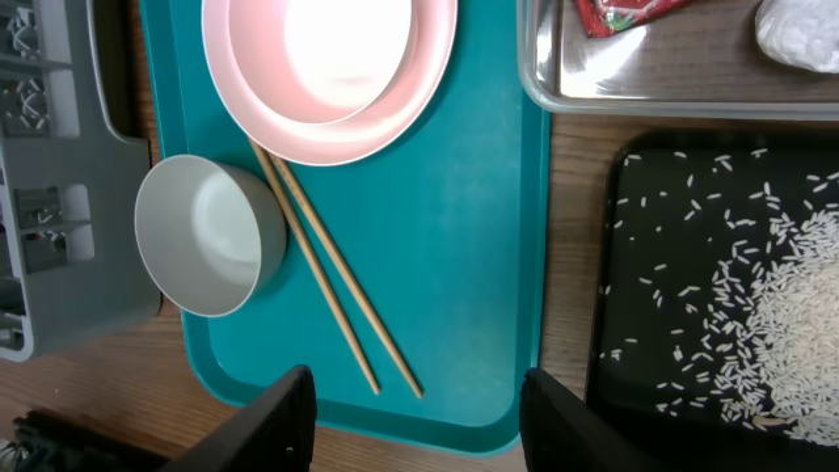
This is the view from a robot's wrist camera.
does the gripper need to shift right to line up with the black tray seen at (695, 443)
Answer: Yes
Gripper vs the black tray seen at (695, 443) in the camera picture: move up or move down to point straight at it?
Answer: Down
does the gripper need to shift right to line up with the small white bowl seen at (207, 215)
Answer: No
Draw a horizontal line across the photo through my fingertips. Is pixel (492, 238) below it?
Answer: No
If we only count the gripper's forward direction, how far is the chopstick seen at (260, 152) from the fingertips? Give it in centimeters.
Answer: 24.8 cm
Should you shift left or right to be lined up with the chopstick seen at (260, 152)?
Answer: Left
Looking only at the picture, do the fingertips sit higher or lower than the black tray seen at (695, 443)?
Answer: Higher
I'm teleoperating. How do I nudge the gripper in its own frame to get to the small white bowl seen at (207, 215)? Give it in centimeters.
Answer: 17.7 cm to the left; 6.3 cm down; 25.8 cm forward
